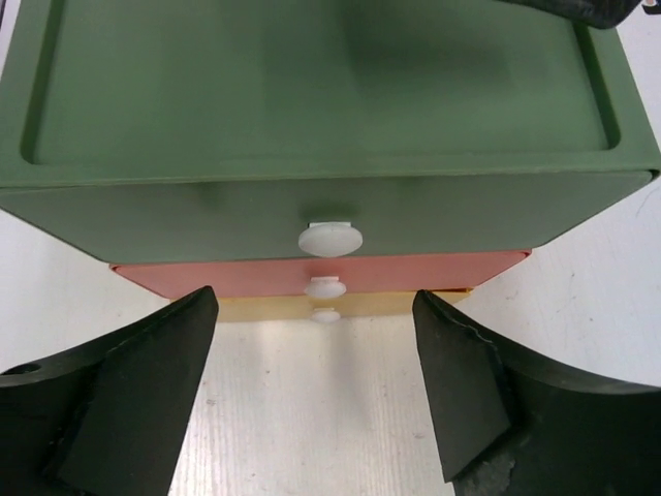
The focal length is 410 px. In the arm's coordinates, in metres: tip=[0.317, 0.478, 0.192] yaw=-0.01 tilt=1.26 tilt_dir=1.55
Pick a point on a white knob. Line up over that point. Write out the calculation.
White knob: pixel (331, 240)
Where the gripper would land: (311, 356)
Error right in the picture ~ 0.006 m
Error up in the picture ~ 0.015 m
Picture right, in the arm's axes = (cos(yaw), sin(yaw)) = (cos(-0.01), sin(-0.01)) = (1.000, -0.010)
Picture up, in the arm's axes = (-sin(yaw), cos(yaw)) = (0.010, 1.000)
Move = error right * picture right + error up * picture up = 0.006 * (1.000, -0.010) + 0.015 * (0.010, 1.000) = (0.006, 0.015) m
New position = tip + move = (0.317, 0.478) + (0.006, 0.015) = (0.323, 0.493) m
Length of the move = sqrt(0.006**2 + 0.015**2) = 0.016 m
Lined up before the move (within 0.02 m)? 0.016 < 0.02, so yes
